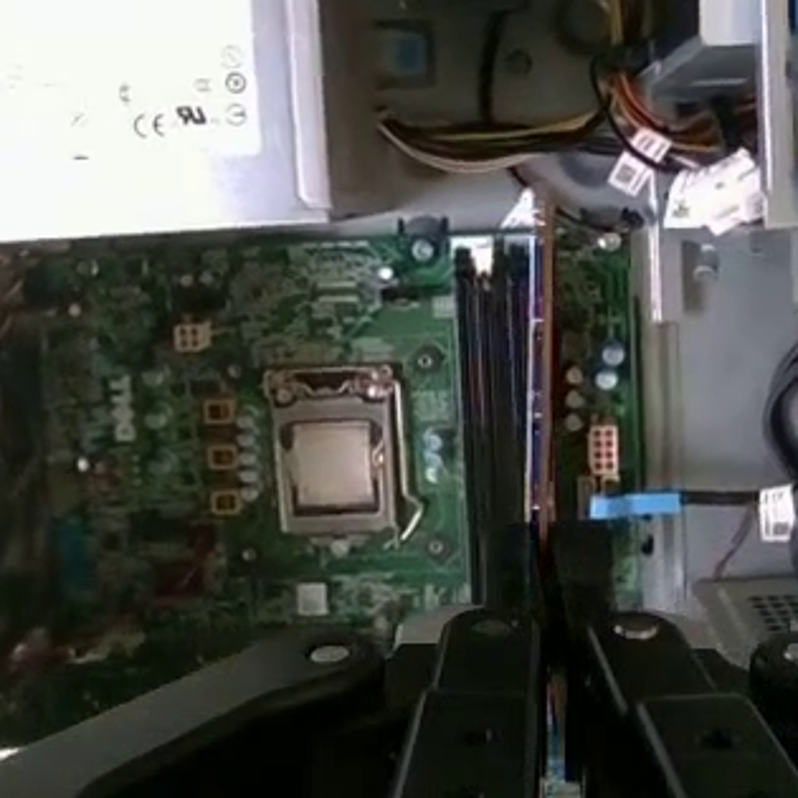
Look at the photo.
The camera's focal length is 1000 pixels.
Question: camera to the processor socket distance pls
Answer: approximately 0.391 metres

Question: is the processor socket over 0.032 metres wide
True or false?
Answer: true

